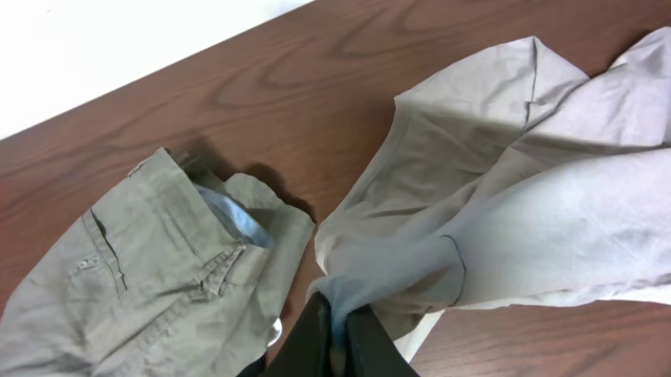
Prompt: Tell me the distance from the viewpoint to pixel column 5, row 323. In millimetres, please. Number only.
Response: 316

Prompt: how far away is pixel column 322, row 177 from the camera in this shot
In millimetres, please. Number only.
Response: 430

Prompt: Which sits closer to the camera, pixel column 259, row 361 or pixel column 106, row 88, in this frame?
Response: pixel column 259, row 361

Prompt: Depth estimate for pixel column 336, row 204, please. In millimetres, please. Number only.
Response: 416

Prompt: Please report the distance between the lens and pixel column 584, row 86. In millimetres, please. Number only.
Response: 363

